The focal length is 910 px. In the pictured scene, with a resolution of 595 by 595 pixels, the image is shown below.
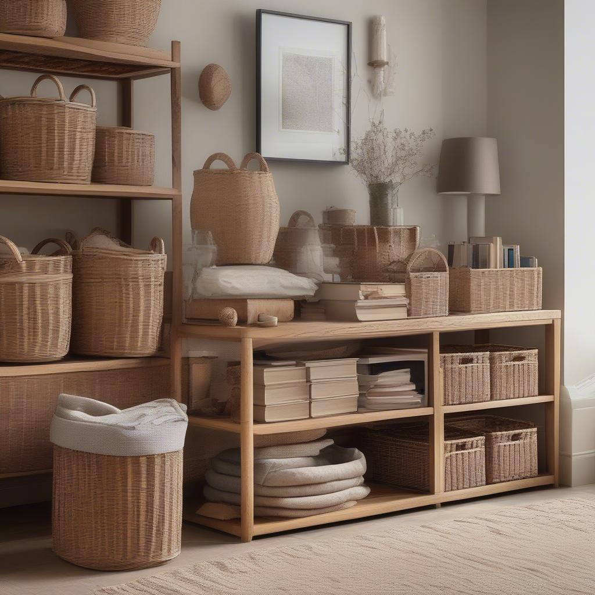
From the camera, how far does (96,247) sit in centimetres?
301

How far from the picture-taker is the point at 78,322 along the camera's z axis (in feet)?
9.98

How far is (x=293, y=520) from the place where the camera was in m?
3.10

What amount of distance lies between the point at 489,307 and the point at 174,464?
1.55 m

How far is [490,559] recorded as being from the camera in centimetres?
281

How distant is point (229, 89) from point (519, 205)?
1.47 m

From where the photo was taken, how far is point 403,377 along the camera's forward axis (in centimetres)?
346

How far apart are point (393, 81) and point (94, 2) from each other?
1507mm

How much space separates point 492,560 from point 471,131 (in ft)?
7.25

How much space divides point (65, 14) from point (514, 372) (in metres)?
2.18

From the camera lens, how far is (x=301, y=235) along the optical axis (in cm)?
349

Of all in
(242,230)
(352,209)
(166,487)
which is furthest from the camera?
(352,209)

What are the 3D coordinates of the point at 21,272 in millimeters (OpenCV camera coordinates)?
(-838, -77, 2773)

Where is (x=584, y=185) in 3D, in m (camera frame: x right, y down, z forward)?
(1.26, -0.49, 4.01)

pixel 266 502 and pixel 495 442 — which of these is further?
pixel 495 442

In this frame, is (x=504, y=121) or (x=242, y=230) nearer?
(x=242, y=230)

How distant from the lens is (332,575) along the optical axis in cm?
266

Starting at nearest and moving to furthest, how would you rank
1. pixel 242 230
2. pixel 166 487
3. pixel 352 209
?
pixel 166 487 → pixel 242 230 → pixel 352 209

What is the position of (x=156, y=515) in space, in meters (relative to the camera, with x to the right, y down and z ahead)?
(-0.42, 0.64, 2.70)

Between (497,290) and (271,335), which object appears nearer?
(271,335)

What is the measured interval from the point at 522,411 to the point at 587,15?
176 cm

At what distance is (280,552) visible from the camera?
113 inches

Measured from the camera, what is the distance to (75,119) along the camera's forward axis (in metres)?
2.88
